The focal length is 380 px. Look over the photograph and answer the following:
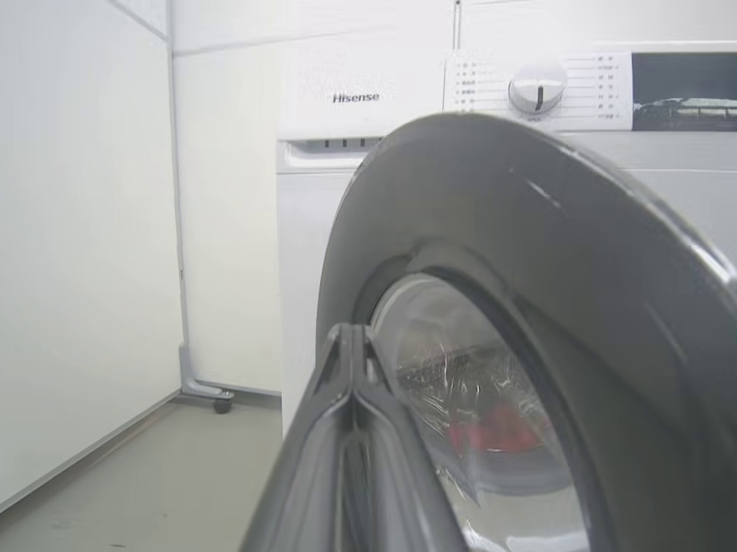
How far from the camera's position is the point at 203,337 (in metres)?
1.092

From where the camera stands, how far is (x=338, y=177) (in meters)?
0.416

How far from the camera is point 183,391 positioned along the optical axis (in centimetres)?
111.6

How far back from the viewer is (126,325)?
0.937 m

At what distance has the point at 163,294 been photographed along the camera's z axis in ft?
3.458
